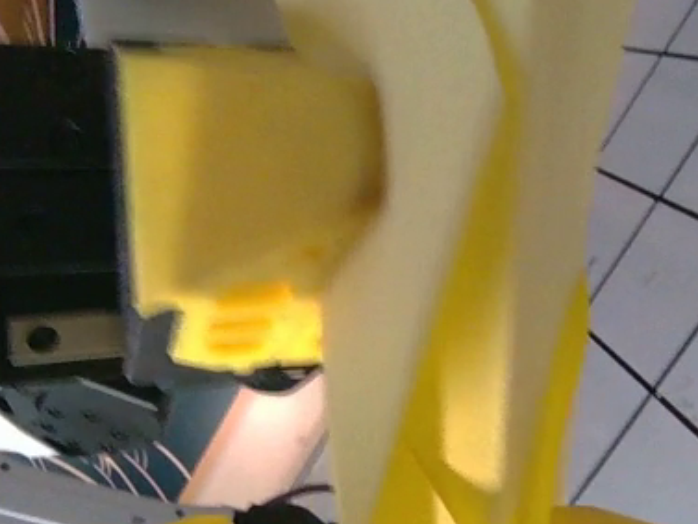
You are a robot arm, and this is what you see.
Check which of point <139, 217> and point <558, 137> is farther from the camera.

point <139, 217>

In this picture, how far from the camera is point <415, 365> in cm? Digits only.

7.7

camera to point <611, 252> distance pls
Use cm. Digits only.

50.7

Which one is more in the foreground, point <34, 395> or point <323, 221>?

point <323, 221>

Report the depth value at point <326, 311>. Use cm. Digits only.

9.5

